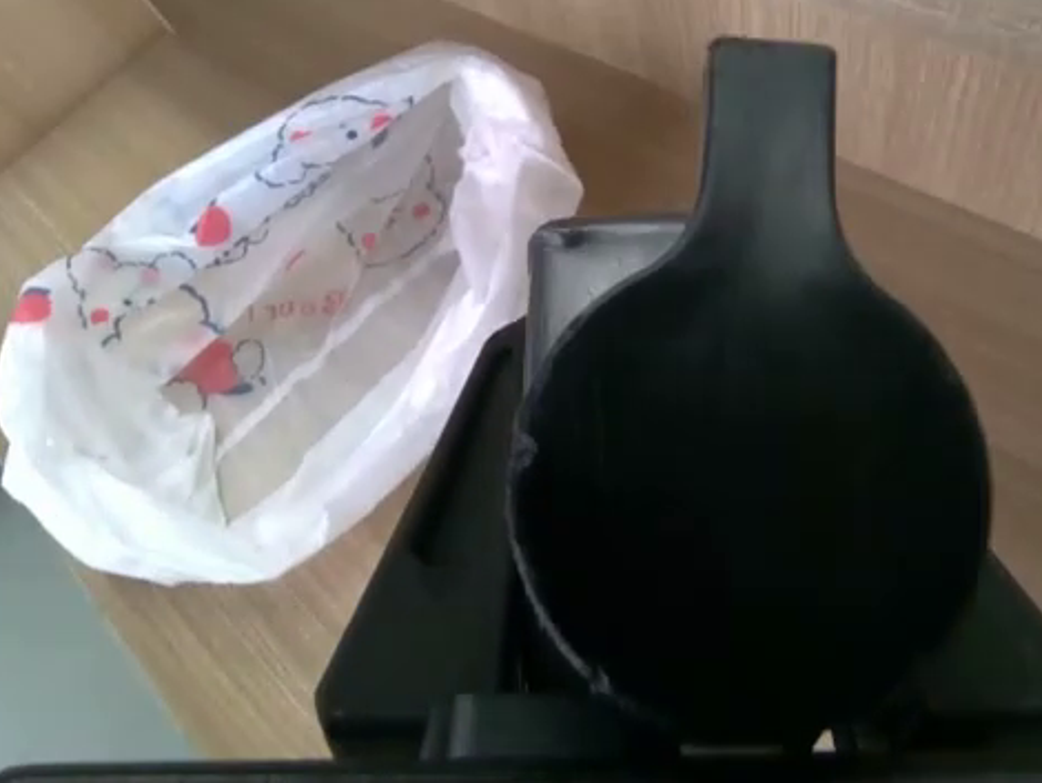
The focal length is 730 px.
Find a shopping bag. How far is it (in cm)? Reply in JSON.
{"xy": [258, 318], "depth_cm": 45.3}
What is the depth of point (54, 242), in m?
0.575
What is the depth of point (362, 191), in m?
0.441
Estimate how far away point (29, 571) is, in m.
1.282
